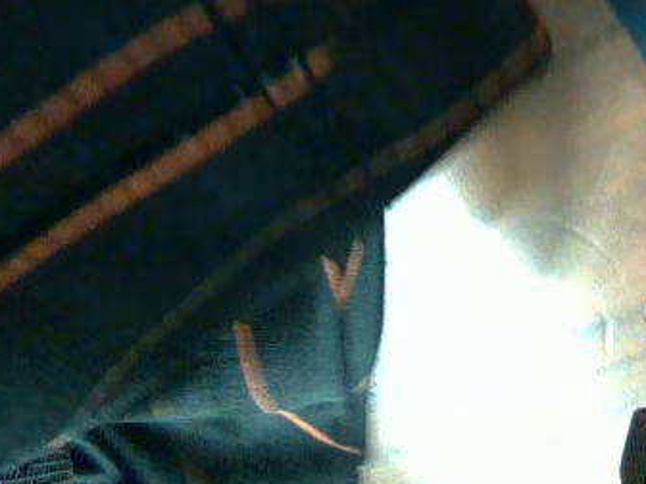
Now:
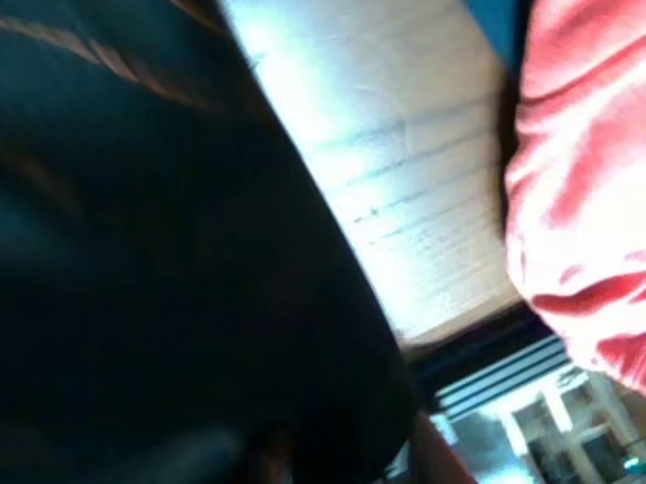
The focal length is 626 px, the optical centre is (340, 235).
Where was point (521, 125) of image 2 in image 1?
out of view
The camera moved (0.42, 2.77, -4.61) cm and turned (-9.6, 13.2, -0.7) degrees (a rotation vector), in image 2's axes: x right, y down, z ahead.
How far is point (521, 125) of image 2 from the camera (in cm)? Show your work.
Match in image 1: out of view, so can't triangulate
Depth by eye ≈ 16.3 cm
